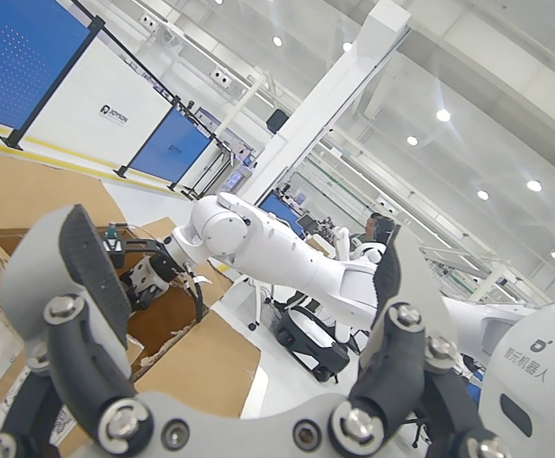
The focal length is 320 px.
Query: Looking at this photo, what's the depth of pixel (181, 153), in cm? Round it. Leave out the unit.
Result: 441
Query: If I'm looking through this camera, how far away is pixel (497, 75), in cm? Round it. Leave out the unit.
Result: 638
Query: distance from pixel (525, 53) to pixel (181, 153), in cm? Round it. Leave out the unit.
Result: 715
Query: Check whether the distance from the camera to pixel (450, 198) is below 500 centimeters. Return a boolean.
Result: false
Query: So how far away from us is pixel (525, 53) in this picture, in cm? Round it. Leave out the unit.
Result: 635
